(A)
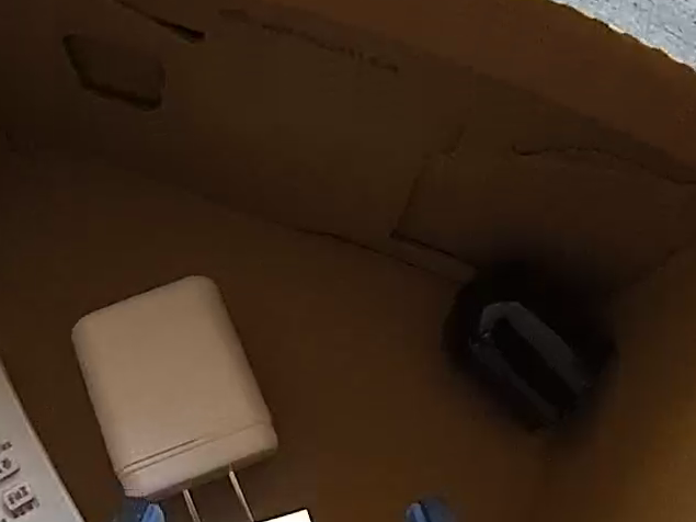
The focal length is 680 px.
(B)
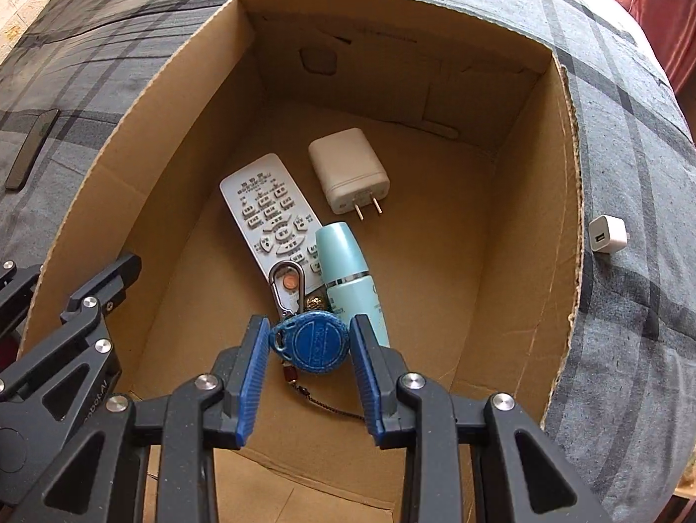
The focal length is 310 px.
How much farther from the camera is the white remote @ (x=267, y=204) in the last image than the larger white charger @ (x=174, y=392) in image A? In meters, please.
0.030
